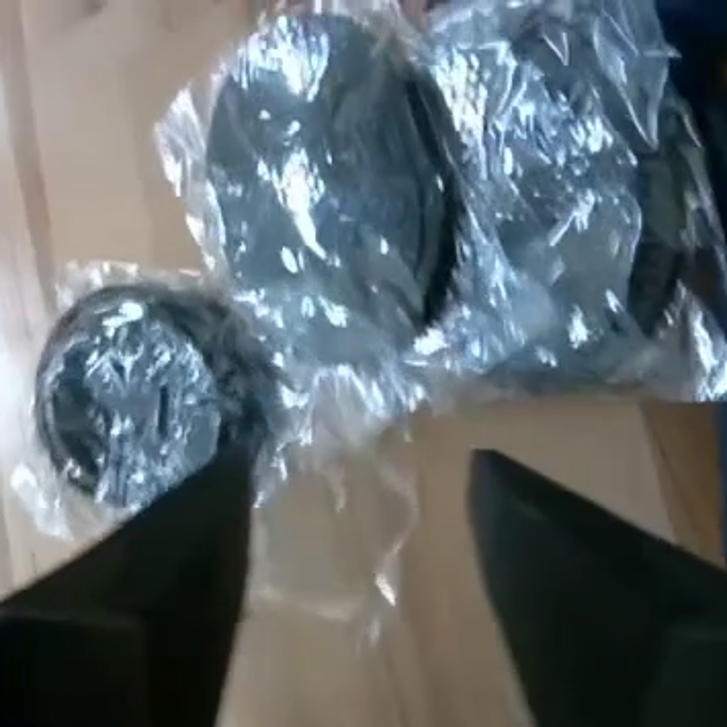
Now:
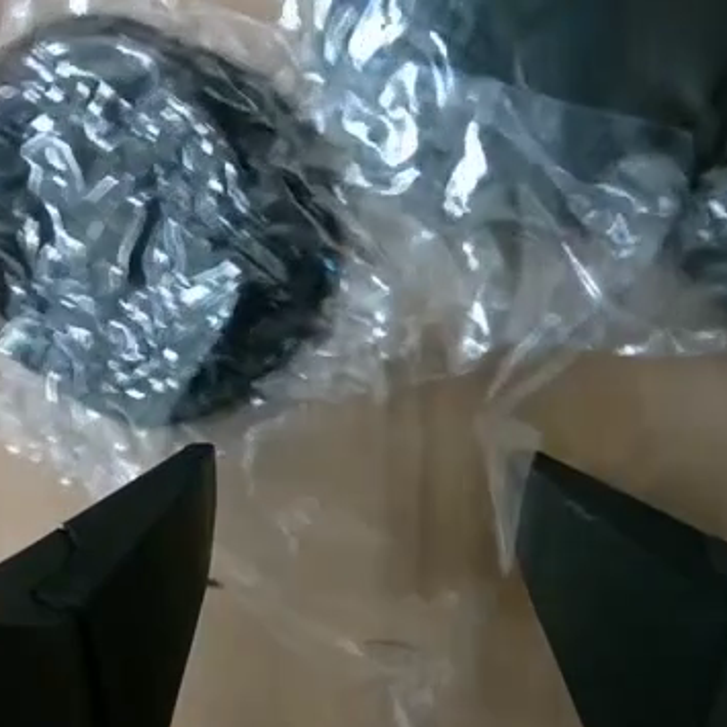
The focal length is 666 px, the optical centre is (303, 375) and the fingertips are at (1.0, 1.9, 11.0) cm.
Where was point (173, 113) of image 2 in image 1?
[162, 335]
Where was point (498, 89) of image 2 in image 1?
[317, 298]
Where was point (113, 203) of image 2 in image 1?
[142, 394]
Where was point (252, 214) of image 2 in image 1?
[216, 381]
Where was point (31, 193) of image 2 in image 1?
[96, 400]
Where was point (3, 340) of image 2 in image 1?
[98, 494]
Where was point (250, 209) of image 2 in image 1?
[215, 378]
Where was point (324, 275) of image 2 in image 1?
[261, 404]
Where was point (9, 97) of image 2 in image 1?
[71, 347]
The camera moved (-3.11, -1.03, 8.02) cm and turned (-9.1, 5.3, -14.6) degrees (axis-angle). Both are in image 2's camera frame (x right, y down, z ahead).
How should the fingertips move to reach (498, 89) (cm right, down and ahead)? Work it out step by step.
In image 1: (317, 298)
Lens distortion: small
With the camera's turn undone = (317, 298) rotated by (9.1, -5.3, 14.6) degrees = (289, 187)
Parallax in x = 289 - 498 = -209 px
Pixels from centre = 289 - 303 = -14 px
Depth = (focal length · move right - pixels from centre · move ahead) / parallax = (666 · (-3.11) - (-14) · 8.02) / (-209) = (-2071.26 - (-112.28)) / (-209) = -1958.98 / (-209) = 9.4 cm
Right of the camera = (x - centre x) · depth / focal length = (498 - 303) · 9.4 / 666 = 2.8 cm
Down from the camera = (y - centre y) · depth / focal length = (89 - 375) · 9.4 / 666 = -4.0 cm
From the fingertips = (right, down, depth) - fingertips = (2.8, -4.0, 9.4) - (1.0, 1.9, 11.0) = (1.8, -5.9, -1.6) cm
Would closing now pinch that exact spot? no
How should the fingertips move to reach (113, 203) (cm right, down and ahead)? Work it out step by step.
In image 1: (142, 394)
Lens distortion: small
With the camera's turn undone = (142, 394) rotated by (9.1, -5.3, 14.6) degrees = (87, 237)
Parallax in y = 237 - 203 = 34 px
Pixels from centre = 237 - 375 = -138 px
Depth = (focal length · move down - pixels from centre · move ahead) / parallax = (666 · (-1.03) - (-138) · 8.02) / 34 = (-685.98 - (-1106.76)) / 34 = 420.78 / 34 = 12.4 cm
Right of the camera = (x - centre x) · depth / focal length = (113 - 303) · 12.4 / 666 = -3.5 cm
Down from the camera = (y - centre y) · depth / focal length = (203 - 375) · 12.4 / 666 = -3.2 cm
From the fingertips = (right, down, depth) - fingertips = (-3.5, -3.2, 12.4) - (1.0, 1.9, 11.0) = (-4.5, -5.1, 1.4) cm
Would closing now pinch that exact spot? no
